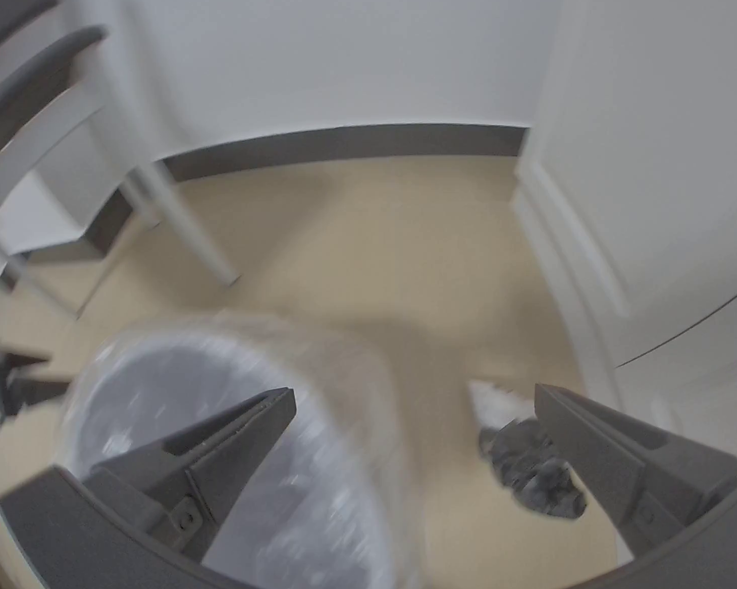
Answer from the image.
distance the point at (409,274) to the point at (497,382) (centimeters): 23
est. distance the point at (295,152) to the point at (502,472) (centimeters): 75
3D distance between the point at (203,429) and the point at (463,478) (centimeters): 34
the point at (295,152) range from camera (centimeters): 62
the point at (497,382) distance from lens (centimeters): 34
the point at (502,472) camera range (centimeters): 20
